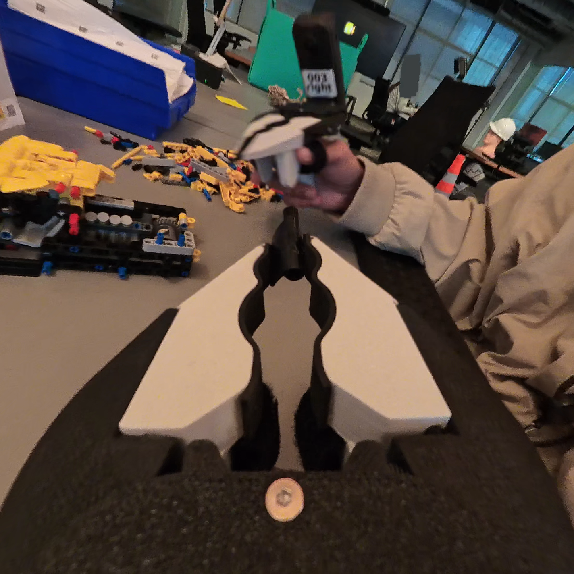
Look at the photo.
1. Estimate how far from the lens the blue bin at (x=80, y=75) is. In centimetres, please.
It's 43.0 cm away.
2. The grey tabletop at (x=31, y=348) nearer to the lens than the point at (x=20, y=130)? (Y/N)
Y
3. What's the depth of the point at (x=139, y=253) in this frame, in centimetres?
25.6 cm from the camera.
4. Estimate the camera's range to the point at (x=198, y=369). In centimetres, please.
Close to 7.7 cm.
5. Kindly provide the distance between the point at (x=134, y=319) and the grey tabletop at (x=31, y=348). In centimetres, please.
That's roughly 5.8 cm.
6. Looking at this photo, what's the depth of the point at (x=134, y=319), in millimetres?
Looks like 234 mm.
